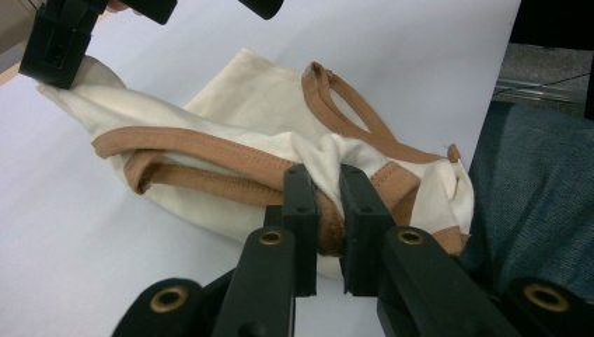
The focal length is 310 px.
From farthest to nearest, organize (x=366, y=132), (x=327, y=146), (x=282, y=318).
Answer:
1. (x=366, y=132)
2. (x=327, y=146)
3. (x=282, y=318)

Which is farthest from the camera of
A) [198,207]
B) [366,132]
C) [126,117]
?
[366,132]

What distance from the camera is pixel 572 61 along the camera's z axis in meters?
1.103

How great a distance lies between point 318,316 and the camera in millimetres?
155

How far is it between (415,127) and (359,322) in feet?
0.451

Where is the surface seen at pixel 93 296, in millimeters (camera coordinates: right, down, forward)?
(-124, 78, 183)

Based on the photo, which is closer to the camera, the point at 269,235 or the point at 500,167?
the point at 269,235

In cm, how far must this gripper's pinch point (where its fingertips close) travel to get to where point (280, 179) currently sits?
1.8

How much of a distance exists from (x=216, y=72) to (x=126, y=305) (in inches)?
8.65

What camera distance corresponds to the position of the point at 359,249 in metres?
0.080

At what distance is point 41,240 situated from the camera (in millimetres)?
216

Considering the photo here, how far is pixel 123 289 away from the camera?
18.2cm

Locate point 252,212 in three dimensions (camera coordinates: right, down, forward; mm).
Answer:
(-24, 24, 169)

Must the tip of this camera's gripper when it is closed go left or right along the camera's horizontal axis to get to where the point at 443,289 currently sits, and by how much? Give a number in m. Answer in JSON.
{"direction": "right", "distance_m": 0.017}

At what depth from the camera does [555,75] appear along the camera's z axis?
108.2cm

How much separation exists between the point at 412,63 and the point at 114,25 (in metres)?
0.402

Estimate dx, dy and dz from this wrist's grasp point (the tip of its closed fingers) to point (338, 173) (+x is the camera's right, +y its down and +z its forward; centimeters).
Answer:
(0.7, -0.6, 0.4)

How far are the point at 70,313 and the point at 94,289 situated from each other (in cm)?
1.6

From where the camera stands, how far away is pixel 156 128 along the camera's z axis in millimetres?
147

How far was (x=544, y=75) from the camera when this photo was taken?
3.582 feet

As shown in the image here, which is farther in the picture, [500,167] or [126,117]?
[500,167]

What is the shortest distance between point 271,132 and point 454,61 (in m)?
0.165

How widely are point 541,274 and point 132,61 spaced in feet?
1.422

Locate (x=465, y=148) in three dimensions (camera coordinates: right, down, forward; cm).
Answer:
(11.2, -1.4, 19.9)

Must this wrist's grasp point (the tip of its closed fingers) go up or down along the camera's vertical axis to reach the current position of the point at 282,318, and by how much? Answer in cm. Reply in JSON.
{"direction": "down", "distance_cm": 1.7}

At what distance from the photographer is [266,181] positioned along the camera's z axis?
0.414ft
